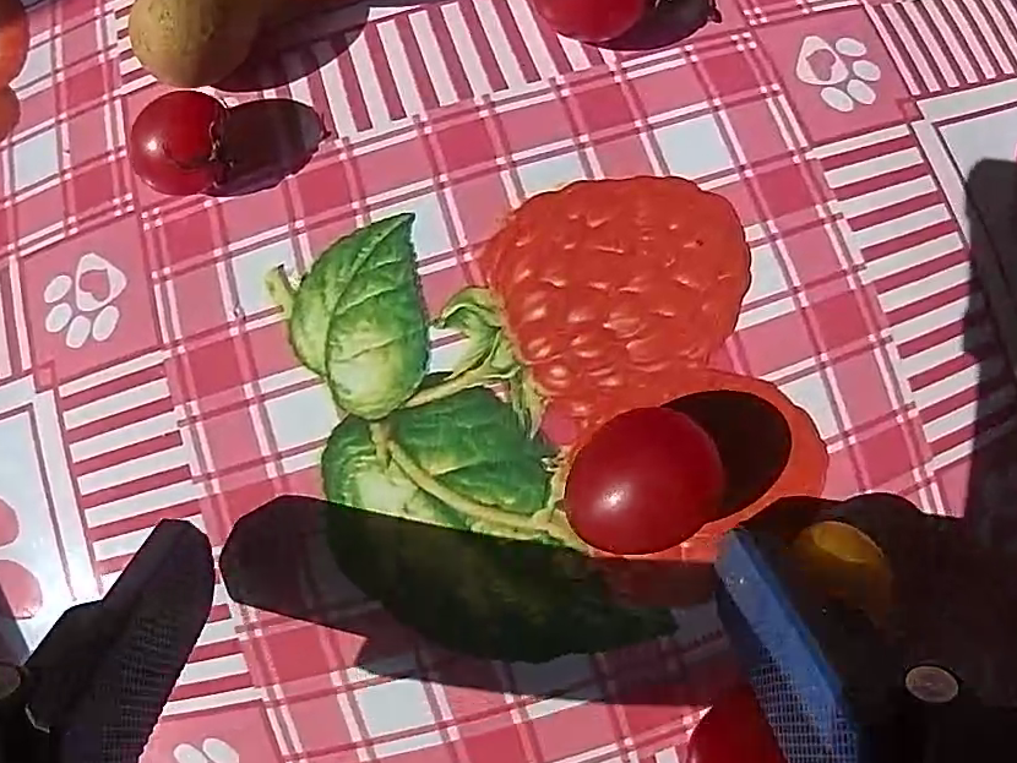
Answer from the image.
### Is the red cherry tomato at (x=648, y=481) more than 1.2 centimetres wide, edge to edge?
yes

